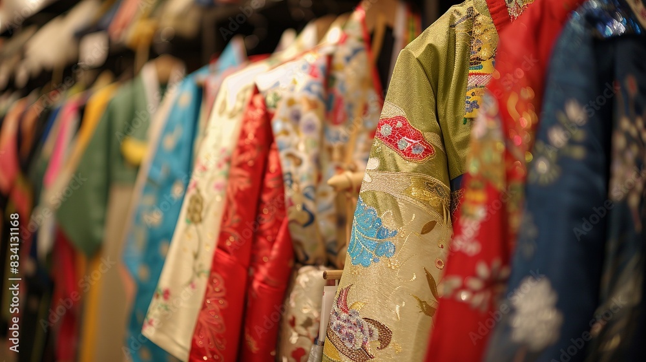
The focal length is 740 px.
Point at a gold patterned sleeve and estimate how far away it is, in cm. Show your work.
Position in the image: (406, 206)
Edges: (369, 359), (455, 7)
Span in the image = √((455 - 369)² + (359 - 7)²) = 362 px
Actual span ≈ 55.0 cm
Distance from the camera = focal length · actual span / span in the image = 740 · 55.0 / 362 = 112.4 cm
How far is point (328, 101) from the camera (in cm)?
153.7
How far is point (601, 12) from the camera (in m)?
0.991
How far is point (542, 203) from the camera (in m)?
0.895
